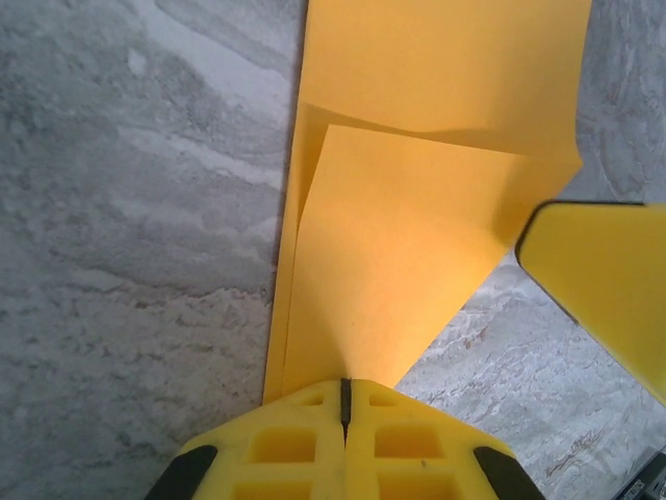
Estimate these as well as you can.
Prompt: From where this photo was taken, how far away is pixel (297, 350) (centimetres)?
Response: 8.3 cm

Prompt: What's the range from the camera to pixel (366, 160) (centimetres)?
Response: 8.1 cm

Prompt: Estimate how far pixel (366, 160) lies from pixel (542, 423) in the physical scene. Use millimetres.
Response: 161 mm

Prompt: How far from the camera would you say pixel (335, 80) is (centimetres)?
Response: 7.3 cm

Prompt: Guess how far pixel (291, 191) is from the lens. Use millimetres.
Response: 74 mm

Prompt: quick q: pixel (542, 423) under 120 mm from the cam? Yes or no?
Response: no

